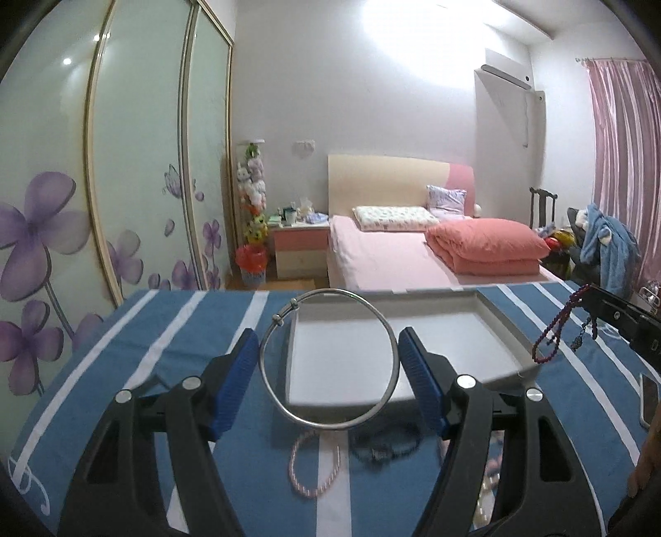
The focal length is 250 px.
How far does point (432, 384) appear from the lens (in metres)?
0.076

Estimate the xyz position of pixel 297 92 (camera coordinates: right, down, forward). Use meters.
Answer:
(-0.290, -1.583, 1.855)

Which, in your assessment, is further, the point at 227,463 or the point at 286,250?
the point at 286,250

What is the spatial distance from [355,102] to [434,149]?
0.873 meters

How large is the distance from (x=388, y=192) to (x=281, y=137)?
1.087 m

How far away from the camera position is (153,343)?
314mm

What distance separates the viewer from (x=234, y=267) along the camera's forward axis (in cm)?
221.9

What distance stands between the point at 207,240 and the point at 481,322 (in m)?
1.738

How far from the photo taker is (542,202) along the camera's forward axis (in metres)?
1.895

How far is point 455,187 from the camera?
2186 millimetres

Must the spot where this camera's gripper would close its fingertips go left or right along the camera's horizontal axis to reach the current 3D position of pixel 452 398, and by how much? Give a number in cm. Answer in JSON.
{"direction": "right", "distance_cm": 4.1}

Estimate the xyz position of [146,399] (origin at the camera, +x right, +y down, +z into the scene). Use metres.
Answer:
(-0.063, 0.045, 0.062)

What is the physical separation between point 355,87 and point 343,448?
2478mm

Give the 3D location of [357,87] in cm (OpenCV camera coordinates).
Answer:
(24.9, -165.4, 186.4)

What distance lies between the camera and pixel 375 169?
2123 mm

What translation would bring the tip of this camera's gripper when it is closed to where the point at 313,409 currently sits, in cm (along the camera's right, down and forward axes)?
(-1.5, 9.7, 8.2)

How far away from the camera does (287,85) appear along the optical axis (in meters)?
1.821

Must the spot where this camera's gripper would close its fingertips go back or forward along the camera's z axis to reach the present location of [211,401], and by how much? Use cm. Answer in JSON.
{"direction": "back", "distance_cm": 6.2}

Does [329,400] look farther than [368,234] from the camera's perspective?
No

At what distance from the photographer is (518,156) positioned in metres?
2.139

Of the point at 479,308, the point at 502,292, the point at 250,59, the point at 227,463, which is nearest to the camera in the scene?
the point at 227,463

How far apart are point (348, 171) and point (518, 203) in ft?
6.950

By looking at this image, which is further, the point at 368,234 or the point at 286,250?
the point at 286,250

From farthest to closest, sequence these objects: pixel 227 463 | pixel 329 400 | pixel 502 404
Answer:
pixel 329 400, pixel 227 463, pixel 502 404

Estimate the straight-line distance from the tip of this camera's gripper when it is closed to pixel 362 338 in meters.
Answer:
0.235

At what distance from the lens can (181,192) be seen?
4.202 feet

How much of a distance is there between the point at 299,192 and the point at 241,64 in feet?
4.707
